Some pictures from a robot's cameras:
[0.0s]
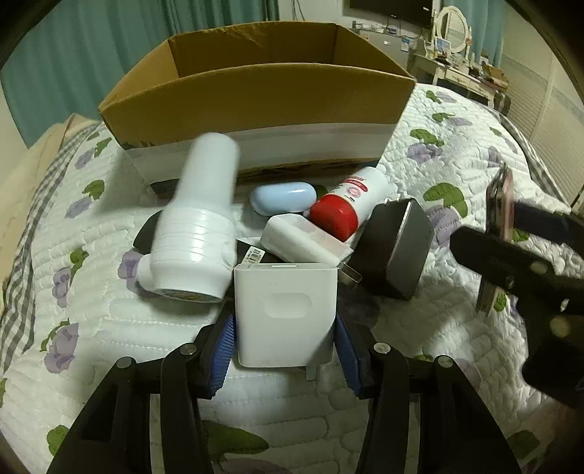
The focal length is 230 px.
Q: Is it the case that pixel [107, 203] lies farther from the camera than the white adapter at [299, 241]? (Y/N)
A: Y.
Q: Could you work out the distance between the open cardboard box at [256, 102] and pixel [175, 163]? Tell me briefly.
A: Roughly 7.0 centimeters in a straight line.
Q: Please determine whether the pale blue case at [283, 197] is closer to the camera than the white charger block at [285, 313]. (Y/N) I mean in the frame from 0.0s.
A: N.
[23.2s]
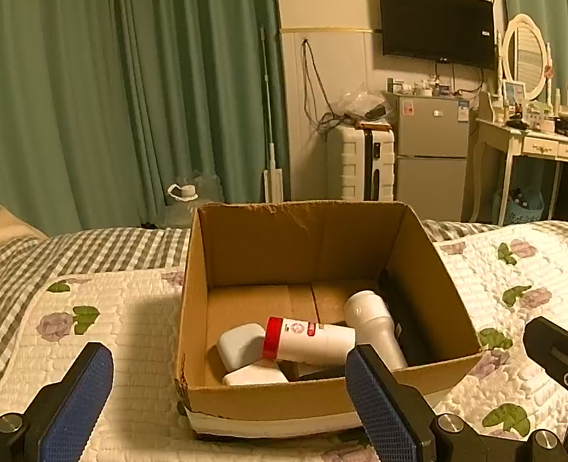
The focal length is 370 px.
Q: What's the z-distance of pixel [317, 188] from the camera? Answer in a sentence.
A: Its depth is about 219.8 centimeters.
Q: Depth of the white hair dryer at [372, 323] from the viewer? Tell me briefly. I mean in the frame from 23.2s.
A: Close to 32.5 centimeters.
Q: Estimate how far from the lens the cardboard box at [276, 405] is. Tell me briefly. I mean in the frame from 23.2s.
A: 21.8 centimeters or so.
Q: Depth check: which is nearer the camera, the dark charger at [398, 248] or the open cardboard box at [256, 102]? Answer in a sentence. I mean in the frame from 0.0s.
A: It looks like the open cardboard box is nearer.
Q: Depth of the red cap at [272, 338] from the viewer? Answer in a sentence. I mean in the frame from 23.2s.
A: It's roughly 29.1 centimeters from the lens.
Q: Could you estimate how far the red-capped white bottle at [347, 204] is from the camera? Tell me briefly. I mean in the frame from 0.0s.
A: Depth: 14.8 centimeters.
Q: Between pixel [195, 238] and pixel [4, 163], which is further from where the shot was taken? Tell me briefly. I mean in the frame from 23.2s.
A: pixel [4, 163]
